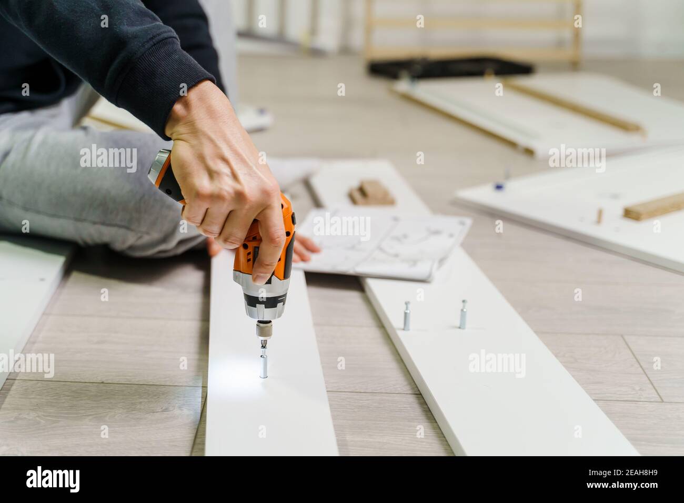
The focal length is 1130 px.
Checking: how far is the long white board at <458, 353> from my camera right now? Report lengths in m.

It's 1.49 m away.

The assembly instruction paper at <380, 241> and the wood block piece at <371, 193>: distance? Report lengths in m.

approx 0.23 m

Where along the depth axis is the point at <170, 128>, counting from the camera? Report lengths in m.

Looks like 1.28 m.

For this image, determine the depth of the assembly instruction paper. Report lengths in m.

I'd say 1.82 m.

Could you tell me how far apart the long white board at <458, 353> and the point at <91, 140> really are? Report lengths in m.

Just about 0.65 m.

